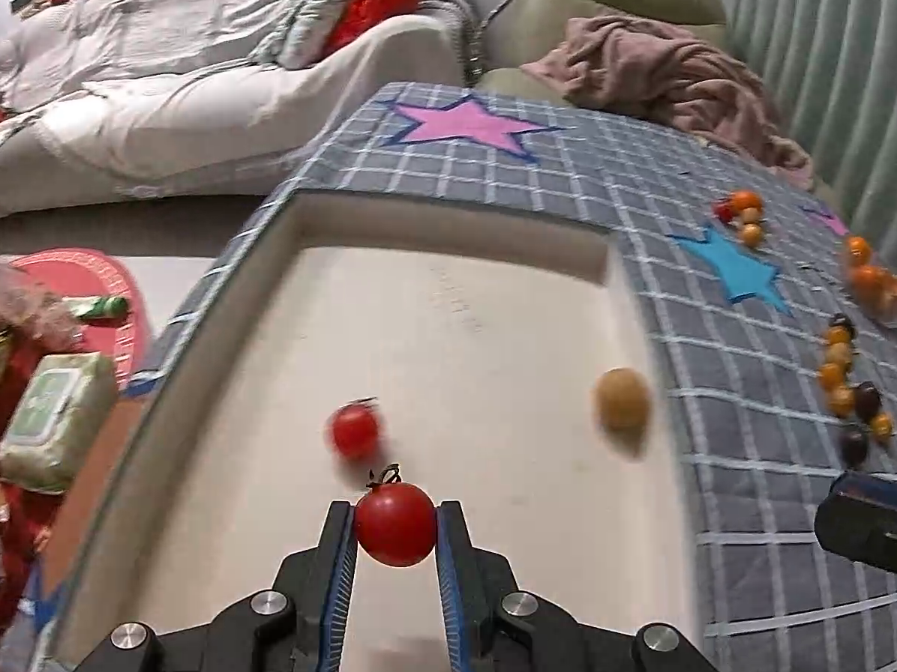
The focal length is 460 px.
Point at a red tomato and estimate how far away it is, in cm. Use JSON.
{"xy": [353, 429], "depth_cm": 17.3}
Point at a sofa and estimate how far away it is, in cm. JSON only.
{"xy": [211, 79], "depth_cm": 93.9}
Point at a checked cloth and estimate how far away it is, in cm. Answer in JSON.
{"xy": [766, 596], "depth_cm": 14.3}
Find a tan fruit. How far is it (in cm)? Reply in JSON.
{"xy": [622, 400], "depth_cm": 18.6}
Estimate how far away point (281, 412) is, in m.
0.199
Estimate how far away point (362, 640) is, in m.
0.141
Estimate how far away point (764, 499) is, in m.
0.174
